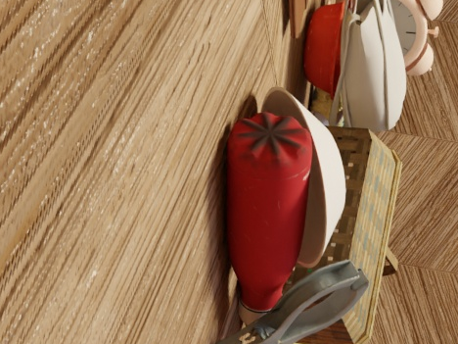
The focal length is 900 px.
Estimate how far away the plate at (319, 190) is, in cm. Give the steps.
Edge pixels: (277, 87), (319, 261)
Physical size across the line of sight ≈ 17.2 cm
Apparent size = sqrt((319 - 277)^2 + (261 - 87)^2) = 179 px
Distance = focal length * physical size / apparent size = 900 * 17.2 / 179 = 86.5 cm
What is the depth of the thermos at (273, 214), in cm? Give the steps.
Edge pixels: (266, 111), (256, 316)
Physical size across the line of sight ≈ 19.1 cm
Apparent size = sqrt((266 - 256)^2 + (316 - 111)^2) = 205 px
Distance = focal length * physical size / apparent size = 900 * 19.1 / 205 = 83.9 cm
